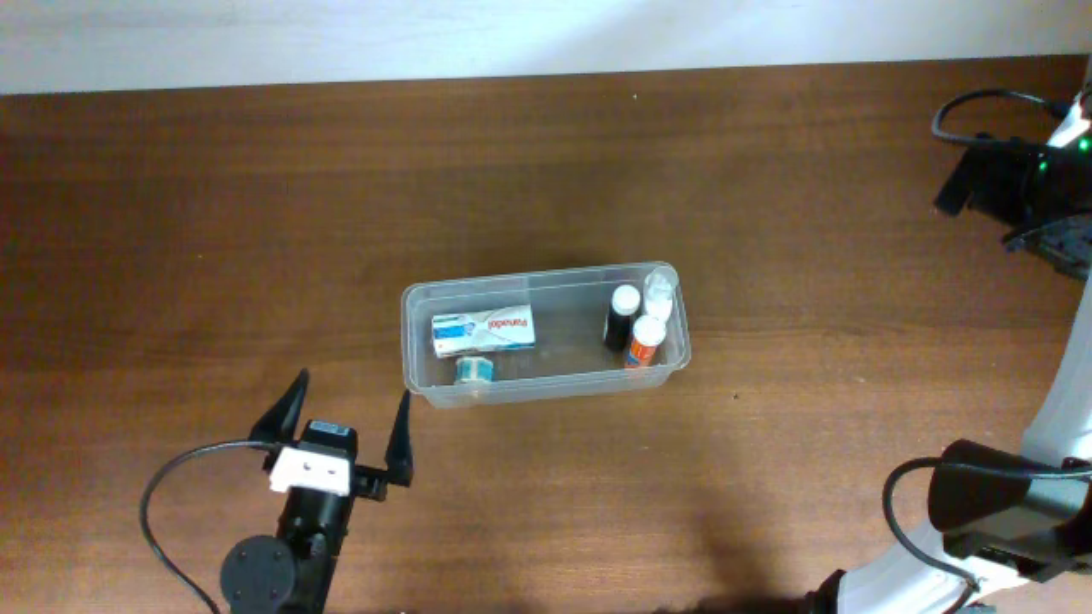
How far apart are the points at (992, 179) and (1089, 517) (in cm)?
26.4
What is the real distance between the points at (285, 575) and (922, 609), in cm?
48.3
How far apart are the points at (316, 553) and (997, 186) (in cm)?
62.4
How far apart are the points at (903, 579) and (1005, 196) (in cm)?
30.4
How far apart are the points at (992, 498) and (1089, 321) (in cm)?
11.7
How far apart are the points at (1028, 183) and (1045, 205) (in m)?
0.025
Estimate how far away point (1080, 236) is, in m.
0.591
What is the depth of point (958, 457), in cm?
51.3
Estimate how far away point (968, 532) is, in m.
0.489
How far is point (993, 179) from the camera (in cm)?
60.7
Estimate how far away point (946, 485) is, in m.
0.519
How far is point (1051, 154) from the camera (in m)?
0.560
